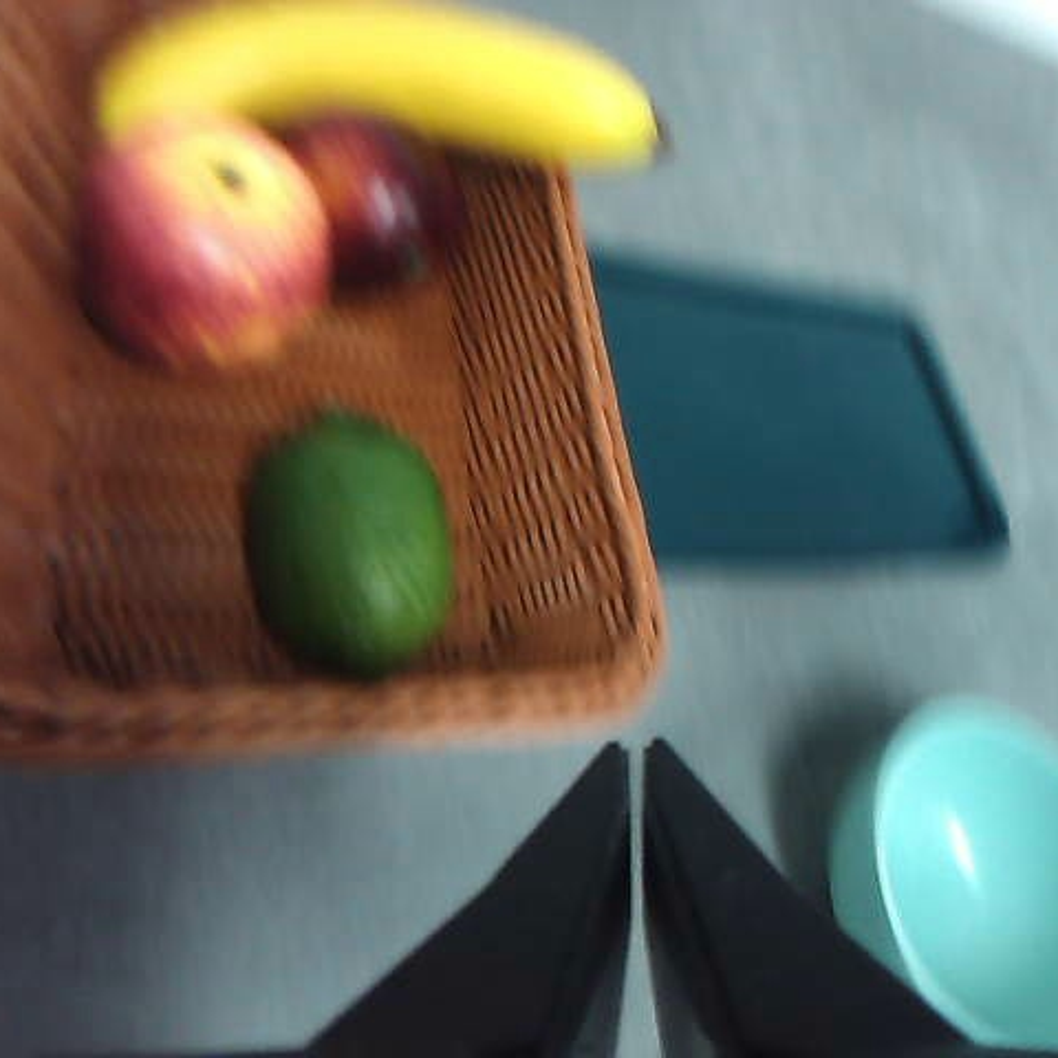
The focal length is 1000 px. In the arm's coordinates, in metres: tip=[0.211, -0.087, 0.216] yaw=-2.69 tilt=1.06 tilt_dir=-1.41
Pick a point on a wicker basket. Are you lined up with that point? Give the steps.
Wicker basket: at (558, 397)
Spot straight below the gripper: (299, 1040)
Error right in the image ~ 0.036 m
Error up in the image ~ 0.196 m
Image right, in the arm's axes = (cos(yaw), sin(yaw)) = (cos(-2.69), sin(-2.69)) = (-0.900, -0.436)
Image up, in the arm's axes = (-sin(yaw), cos(yaw)) = (0.436, -0.900)
Move = error right * image right + error up * image up = 0.036 * (-0.900, -0.436) + 0.196 * (0.436, -0.900) = (0.053, -0.192) m
Goal = tip + move = (0.211, -0.087) + (0.053, -0.192) = (0.264, -0.279) m
Distance to move = sqrt(0.053**2 + (-0.192)**2) = 0.199 m
Lined up (within 0.02 m)? 0.199 >= 0.02, so no
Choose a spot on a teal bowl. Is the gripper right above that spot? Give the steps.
Teal bowl: at (990, 867)
Spot straight below the gripper: (299, 1040)
Error right in the image ~ 0.253 m
Error up in the image ~ 0.080 m
Image right, in the arm's axes = (cos(yaw), sin(yaw)) = (cos(-2.69), sin(-2.69)) = (-0.900, -0.436)
Image up, in the arm's axes = (-sin(yaw), cos(yaw)) = (0.436, -0.900)
Move = error right * image right + error up * image up = 0.253 * (-0.900, -0.436) + 0.080 * (0.436, -0.900) = (-0.193, -0.182) m
Goal = tip + move = (0.211, -0.087) + (-0.193, -0.182) = (0.018, -0.269) m
Distance to move = sqrt((-0.193)**2 + (-0.182)**2) = 0.265 m
Lined up (within 0.02 m)? 0.265 >= 0.02, so no
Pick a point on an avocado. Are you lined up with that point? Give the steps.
Avocado: at (351, 543)
Spot straight below the gripper: (299, 1040)
Error right in the image ~ -0.023 m, ignoring height (the point only appears right of the landing spot because of the viewpoint)
Error up in the image ~ 0.110 m
Image right, in the arm's axes = (cos(yaw), sin(yaw)) = (cos(-2.69), sin(-2.69)) = (-0.900, -0.436)
Image up, in the arm's axes = (-sin(yaw), cos(yaw)) = (0.436, -0.900)
Move = error right * image right + error up * image up = -0.023 * (-0.900, -0.436) + 0.110 * (0.436, -0.900) = (0.069, -0.089) m
Goal = tip + move = (0.211, -0.087) + (0.069, -0.089) = (0.280, -0.176) m
Distance to move = sqrt(0.069**2 + (-0.089)**2) = 0.113 m
Lined up (within 0.02 m)? 0.113 >= 0.02, so no
